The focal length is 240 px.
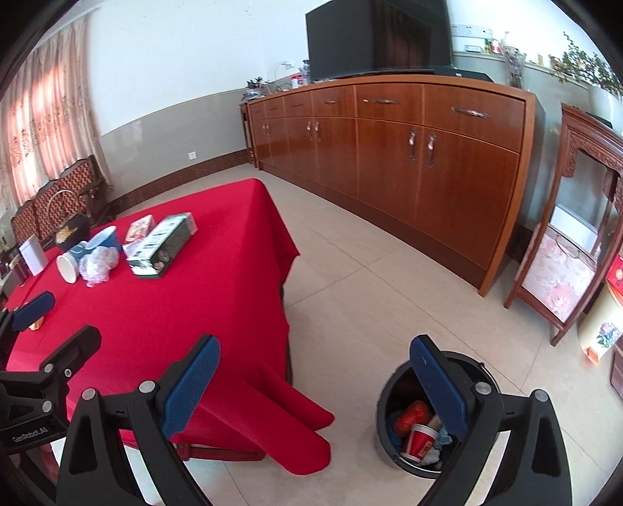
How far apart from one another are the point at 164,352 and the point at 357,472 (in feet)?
1.68

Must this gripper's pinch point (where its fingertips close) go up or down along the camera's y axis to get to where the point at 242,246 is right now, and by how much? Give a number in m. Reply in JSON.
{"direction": "up", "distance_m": 0.068}

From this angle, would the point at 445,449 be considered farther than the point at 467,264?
No

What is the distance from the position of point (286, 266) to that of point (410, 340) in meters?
0.47

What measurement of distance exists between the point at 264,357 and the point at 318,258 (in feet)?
2.68

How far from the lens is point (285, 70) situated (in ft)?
5.86

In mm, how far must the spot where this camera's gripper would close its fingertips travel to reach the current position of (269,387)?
134

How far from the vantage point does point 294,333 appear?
75.0cm

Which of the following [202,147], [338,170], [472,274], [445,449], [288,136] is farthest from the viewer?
[202,147]

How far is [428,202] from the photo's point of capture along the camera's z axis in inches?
33.79

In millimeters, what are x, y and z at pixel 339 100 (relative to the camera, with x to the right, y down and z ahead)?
(129, -848, 987)

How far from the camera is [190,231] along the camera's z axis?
14.35 inches

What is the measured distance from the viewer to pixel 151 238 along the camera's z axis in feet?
1.02

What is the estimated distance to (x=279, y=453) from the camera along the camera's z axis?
0.969ft

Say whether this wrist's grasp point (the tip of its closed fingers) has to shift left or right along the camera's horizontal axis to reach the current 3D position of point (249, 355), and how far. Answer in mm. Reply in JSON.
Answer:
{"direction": "left", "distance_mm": 61}

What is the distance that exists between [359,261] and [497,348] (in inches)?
25.90

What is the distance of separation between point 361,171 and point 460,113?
612 mm

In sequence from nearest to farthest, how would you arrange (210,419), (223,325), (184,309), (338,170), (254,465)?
1. (223,325)
2. (184,309)
3. (210,419)
4. (254,465)
5. (338,170)

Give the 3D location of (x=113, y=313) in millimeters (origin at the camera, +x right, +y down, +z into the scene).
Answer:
(-277, 62, 238)

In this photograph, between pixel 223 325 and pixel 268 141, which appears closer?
pixel 223 325

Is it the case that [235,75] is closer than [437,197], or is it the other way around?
[437,197]

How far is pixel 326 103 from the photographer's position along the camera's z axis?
42.18 inches

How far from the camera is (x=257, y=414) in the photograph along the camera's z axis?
229 mm

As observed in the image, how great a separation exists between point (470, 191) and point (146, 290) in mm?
922

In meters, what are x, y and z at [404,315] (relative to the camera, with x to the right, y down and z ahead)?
(0.310, 0.159, 0.767)

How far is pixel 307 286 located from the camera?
0.92 meters

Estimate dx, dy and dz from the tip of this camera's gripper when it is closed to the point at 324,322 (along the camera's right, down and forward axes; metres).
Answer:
(0.033, 0.142, 0.648)
